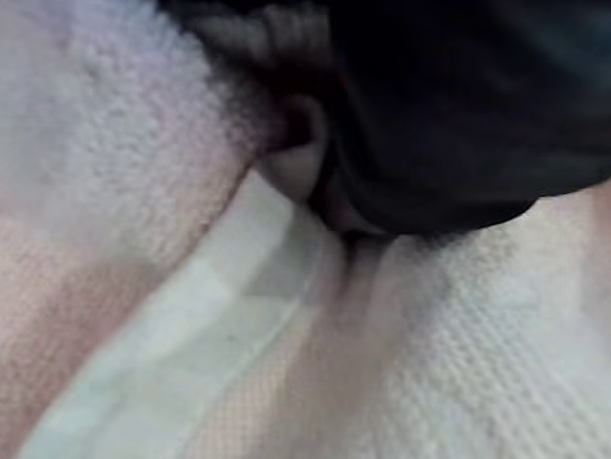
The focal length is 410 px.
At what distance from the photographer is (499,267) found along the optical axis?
65mm

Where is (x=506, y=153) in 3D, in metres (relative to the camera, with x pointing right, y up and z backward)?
(0.030, 0.011, -0.058)

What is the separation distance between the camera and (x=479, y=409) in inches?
2.31

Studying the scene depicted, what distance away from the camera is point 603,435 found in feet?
0.19

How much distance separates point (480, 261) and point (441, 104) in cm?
2.7

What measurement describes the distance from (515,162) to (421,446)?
0.05 metres

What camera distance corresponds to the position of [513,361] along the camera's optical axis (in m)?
0.06

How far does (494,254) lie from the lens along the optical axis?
0.218 feet

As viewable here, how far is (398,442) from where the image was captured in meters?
0.07

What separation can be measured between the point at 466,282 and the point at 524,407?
20 mm

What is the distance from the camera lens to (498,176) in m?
0.06

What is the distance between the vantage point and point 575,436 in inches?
2.30

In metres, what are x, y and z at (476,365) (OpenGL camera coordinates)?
(0.027, -0.021, -0.061)

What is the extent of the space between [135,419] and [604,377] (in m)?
0.09

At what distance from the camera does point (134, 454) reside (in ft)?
0.30

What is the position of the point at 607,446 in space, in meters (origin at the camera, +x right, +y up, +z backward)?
(0.047, -0.034, -0.058)

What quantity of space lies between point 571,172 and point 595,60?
19 millimetres
